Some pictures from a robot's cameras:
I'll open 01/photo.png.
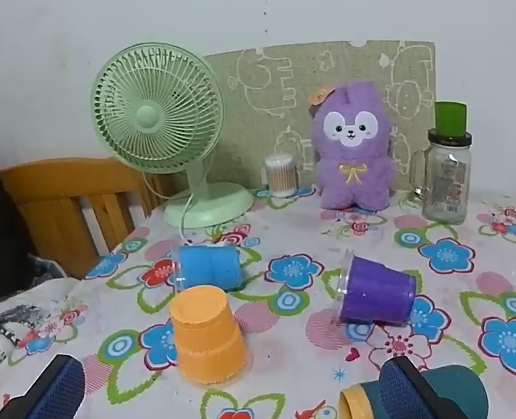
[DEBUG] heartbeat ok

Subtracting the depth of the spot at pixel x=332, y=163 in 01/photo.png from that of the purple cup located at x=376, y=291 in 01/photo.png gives -10 inches.
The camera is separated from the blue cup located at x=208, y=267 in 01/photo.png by 16 inches.
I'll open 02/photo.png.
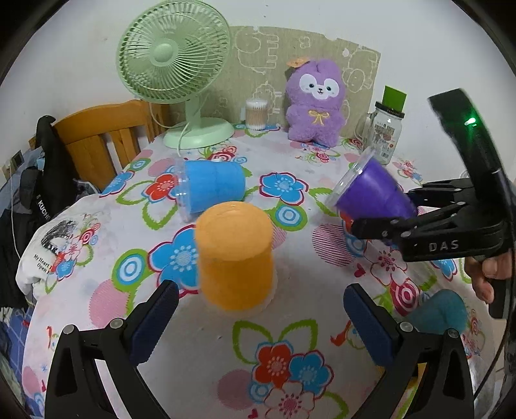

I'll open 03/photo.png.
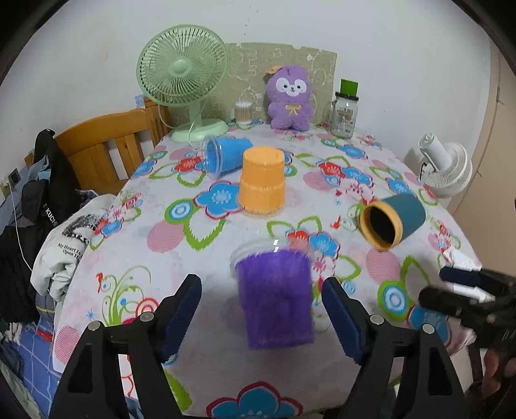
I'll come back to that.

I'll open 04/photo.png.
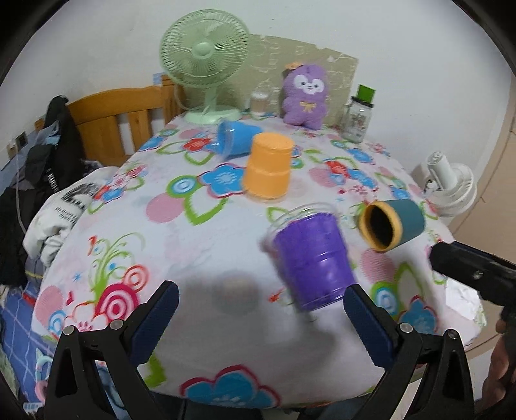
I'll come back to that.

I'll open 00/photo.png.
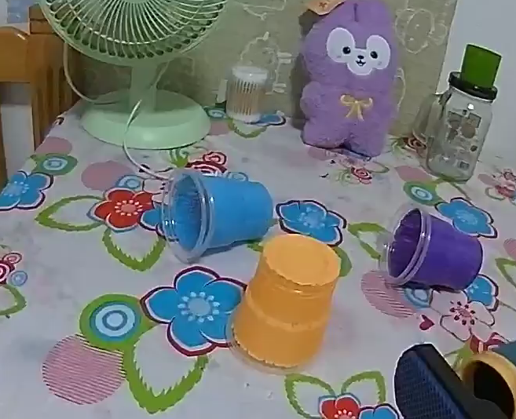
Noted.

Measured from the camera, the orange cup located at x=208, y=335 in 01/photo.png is 11 inches away.
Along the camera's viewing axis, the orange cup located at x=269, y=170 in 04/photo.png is 9 inches out.
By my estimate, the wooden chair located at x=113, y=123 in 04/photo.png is 22 inches from the camera.
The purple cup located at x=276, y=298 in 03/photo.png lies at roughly 5 inches from the camera.
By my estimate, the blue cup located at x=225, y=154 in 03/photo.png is 12 inches from the camera.
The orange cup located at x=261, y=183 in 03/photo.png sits 9 inches from the camera.
